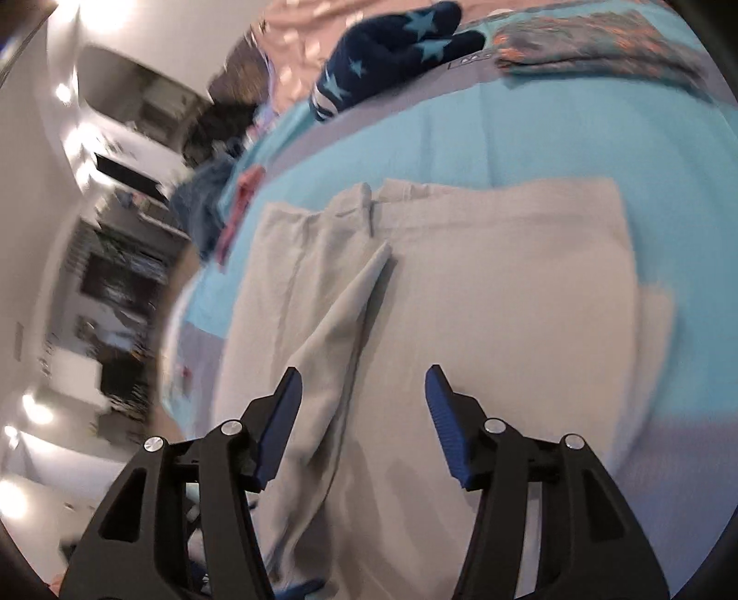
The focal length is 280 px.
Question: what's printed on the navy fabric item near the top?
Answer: It has light blue stars on it.

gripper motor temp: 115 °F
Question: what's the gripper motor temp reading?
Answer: The gripper motor is reading 115 °F.

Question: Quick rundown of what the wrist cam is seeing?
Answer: The gripper's two black fingers are open over a pale garment spread on a blue and grey surface. More clothes and cloths lie around the far edge. A room with bright lights is blurred off to the left.

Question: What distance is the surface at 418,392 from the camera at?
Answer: 5.5 inches

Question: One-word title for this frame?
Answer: Laundry

